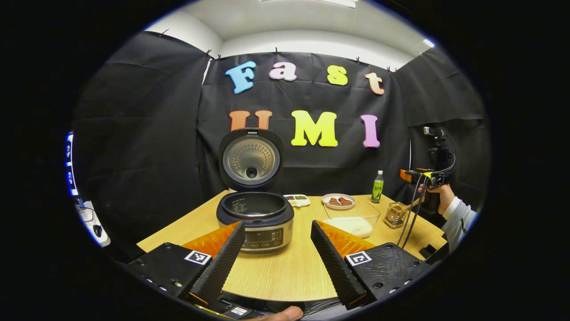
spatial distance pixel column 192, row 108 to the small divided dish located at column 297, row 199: 106 centimetres
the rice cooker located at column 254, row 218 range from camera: 32 centimetres
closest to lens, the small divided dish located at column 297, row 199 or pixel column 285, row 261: Pixel column 285, row 261
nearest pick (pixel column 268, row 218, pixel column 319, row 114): Pixel column 268, row 218
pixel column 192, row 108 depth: 84 centimetres
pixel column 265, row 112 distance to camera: 97 centimetres
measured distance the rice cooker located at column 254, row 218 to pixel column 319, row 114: 93 centimetres
